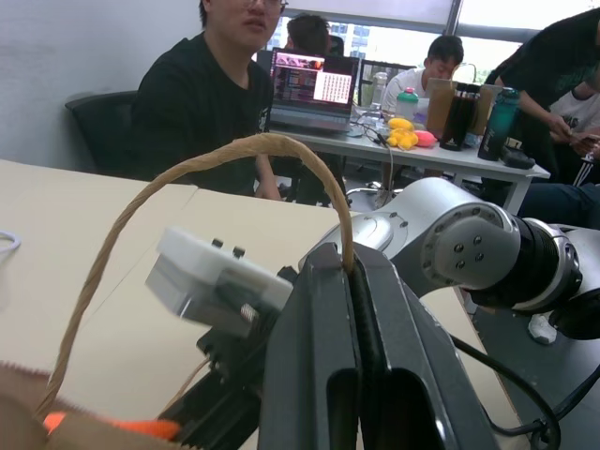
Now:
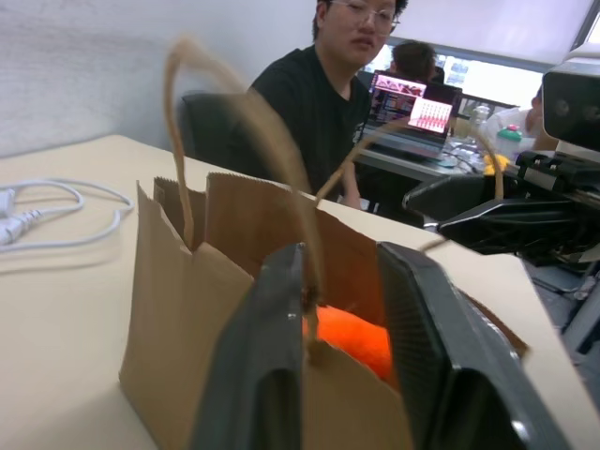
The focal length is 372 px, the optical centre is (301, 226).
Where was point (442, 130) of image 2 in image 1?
[346, 101]
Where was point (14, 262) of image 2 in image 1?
out of view
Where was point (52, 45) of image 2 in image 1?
out of view
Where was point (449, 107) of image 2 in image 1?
[349, 77]
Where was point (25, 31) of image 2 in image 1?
out of view
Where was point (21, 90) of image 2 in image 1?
out of view
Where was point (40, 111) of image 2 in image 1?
out of view
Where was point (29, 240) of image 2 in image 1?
out of view
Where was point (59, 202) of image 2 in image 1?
out of view
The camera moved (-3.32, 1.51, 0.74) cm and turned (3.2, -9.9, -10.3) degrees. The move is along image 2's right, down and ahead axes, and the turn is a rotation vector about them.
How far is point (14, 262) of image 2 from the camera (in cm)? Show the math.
Same point in image 1: out of view, so can't triangulate
Depth ~ 37.8 cm
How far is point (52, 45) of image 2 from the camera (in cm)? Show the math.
Same point in image 1: out of view, so can't triangulate
Depth ~ 67.9 cm
